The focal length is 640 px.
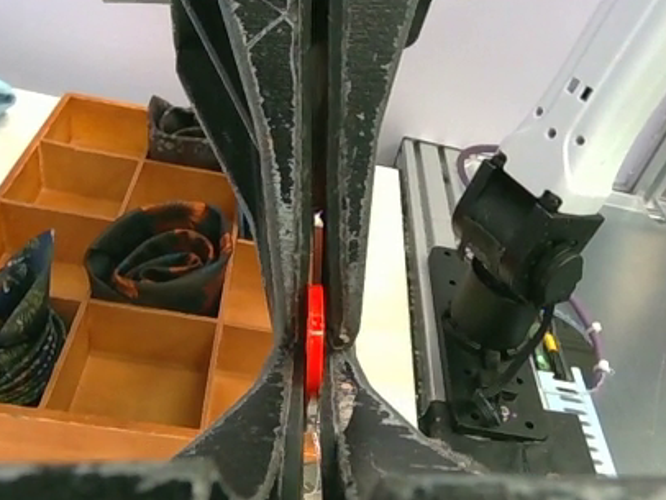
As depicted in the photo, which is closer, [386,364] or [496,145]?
[386,364]

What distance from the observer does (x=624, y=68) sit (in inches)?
14.01

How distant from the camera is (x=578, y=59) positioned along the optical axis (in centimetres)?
37.7

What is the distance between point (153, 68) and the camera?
0.699 m

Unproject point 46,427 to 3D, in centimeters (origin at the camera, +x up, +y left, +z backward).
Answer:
(-9.1, 14.8, -32.4)

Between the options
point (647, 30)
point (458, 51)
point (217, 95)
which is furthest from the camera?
point (458, 51)

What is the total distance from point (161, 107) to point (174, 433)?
0.305 meters

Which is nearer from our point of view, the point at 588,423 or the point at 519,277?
the point at 519,277

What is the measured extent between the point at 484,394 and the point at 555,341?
113 millimetres

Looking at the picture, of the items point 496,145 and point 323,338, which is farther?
point 496,145

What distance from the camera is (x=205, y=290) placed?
0.409 meters

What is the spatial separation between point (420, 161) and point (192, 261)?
0.359 m

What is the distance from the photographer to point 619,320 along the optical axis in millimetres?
567

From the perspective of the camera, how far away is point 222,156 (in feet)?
0.474

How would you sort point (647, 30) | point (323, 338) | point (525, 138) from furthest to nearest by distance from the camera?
point (525, 138) > point (647, 30) > point (323, 338)

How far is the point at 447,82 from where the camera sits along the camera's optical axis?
706 millimetres

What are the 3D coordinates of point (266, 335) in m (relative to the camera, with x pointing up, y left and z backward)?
(-0.054, 0.042, -0.406)

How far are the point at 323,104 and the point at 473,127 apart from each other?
65.8 centimetres

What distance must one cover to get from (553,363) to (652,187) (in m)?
0.357

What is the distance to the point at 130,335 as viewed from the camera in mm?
403

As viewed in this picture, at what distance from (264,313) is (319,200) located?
0.353 m

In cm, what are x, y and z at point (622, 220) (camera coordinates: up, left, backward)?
(3.2, -32.0, -71.0)

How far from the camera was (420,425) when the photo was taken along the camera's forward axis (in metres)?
0.440
